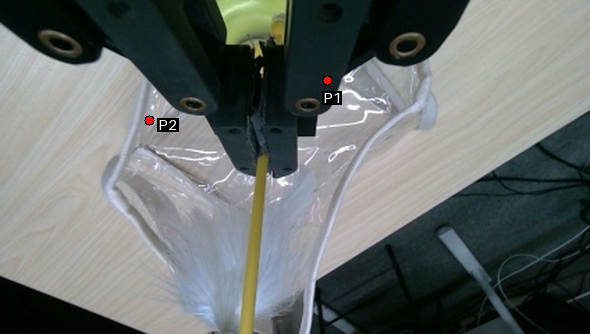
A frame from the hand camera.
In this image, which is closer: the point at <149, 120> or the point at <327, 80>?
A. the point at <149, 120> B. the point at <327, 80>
B.
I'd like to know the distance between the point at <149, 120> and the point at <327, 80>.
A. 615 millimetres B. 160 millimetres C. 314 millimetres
C.
